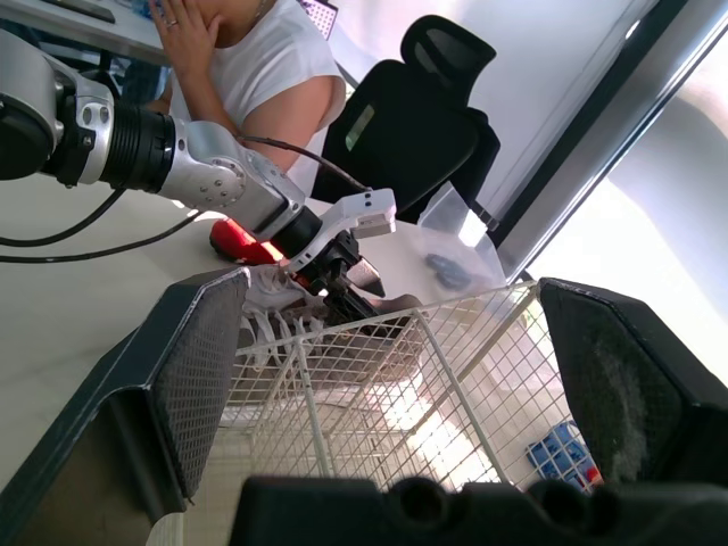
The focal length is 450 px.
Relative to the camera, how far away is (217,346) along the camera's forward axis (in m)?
0.09

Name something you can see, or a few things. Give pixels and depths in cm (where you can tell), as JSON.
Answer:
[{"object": "seated person", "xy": [261, 58], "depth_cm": 78.7}, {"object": "black chair", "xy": [421, 104]}]

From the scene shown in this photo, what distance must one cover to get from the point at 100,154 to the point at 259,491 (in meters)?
0.30

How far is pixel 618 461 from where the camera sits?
71 mm

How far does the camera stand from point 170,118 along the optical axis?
320 mm

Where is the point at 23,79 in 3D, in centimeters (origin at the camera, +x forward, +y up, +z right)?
(24.3, 10.4, -18.7)

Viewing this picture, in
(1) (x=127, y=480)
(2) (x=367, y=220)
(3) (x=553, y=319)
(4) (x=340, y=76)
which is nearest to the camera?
(1) (x=127, y=480)

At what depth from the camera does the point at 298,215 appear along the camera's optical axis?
406mm

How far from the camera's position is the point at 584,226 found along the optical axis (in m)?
1.17

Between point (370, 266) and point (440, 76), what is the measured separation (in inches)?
30.65

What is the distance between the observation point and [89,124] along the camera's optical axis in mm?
276

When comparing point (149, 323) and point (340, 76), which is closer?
point (149, 323)

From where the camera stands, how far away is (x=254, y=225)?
1.301 ft

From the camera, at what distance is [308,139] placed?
87.3 centimetres

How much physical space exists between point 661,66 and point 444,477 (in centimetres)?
102.7

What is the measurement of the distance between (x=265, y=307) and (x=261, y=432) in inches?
4.57

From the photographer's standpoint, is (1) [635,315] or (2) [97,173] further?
(2) [97,173]

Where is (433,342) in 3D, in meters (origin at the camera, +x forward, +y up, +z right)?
(0.320, -0.053, 0.049)
